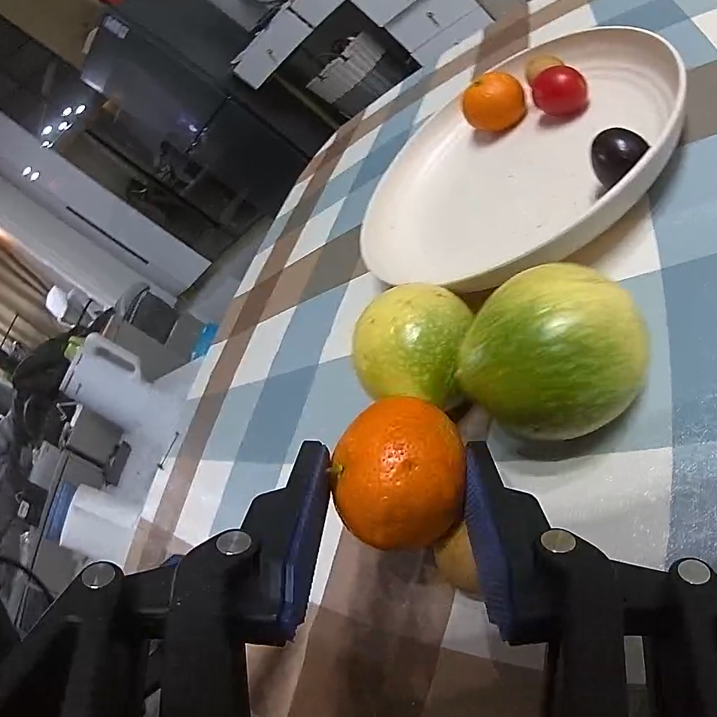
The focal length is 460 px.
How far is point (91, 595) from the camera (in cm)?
5.8
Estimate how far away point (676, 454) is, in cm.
10.7
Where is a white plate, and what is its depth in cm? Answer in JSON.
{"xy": [465, 210], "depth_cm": 24.5}
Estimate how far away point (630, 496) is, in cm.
11.1
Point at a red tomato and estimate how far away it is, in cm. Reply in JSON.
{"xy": [560, 88], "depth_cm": 20.6}
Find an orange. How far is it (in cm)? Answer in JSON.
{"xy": [398, 472], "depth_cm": 10.6}
